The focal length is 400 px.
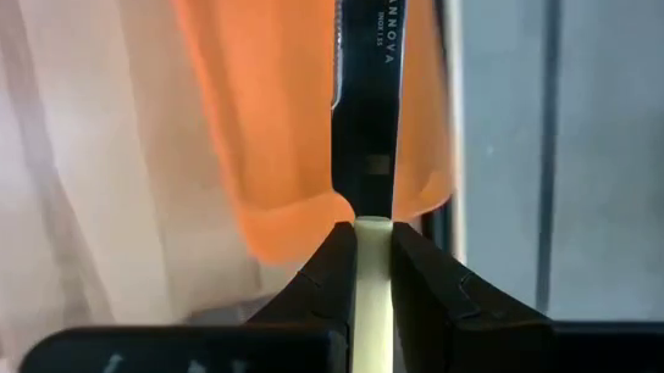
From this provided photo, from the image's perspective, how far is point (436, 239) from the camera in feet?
1.03

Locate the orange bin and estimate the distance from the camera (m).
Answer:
(274, 105), 0.259 m

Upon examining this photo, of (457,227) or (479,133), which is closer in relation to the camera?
(457,227)

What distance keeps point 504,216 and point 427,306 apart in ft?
5.20

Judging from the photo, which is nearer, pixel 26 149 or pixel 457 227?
pixel 26 149

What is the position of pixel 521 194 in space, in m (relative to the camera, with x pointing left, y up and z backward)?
(-0.738, -0.030, -1.533)

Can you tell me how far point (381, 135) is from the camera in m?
0.10

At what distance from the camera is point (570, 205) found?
1648mm

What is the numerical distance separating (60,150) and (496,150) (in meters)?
1.44

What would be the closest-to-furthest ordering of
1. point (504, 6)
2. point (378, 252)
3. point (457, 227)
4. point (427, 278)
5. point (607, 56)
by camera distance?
point (427, 278) → point (378, 252) → point (457, 227) → point (504, 6) → point (607, 56)

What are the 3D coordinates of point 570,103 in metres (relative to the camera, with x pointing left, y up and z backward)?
(-0.941, 0.330, -1.537)

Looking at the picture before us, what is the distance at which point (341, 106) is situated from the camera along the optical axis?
0.315 ft

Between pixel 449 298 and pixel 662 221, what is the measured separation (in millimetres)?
2456

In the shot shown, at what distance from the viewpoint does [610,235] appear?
179.0cm

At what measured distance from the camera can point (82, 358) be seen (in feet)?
0.12

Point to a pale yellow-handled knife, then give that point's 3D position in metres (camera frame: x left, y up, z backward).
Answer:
(369, 118), at (-0.009, 0.016, -0.096)

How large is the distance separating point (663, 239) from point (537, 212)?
92.9 cm

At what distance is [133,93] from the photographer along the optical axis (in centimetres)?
22.7

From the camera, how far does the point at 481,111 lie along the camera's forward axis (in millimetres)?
1387
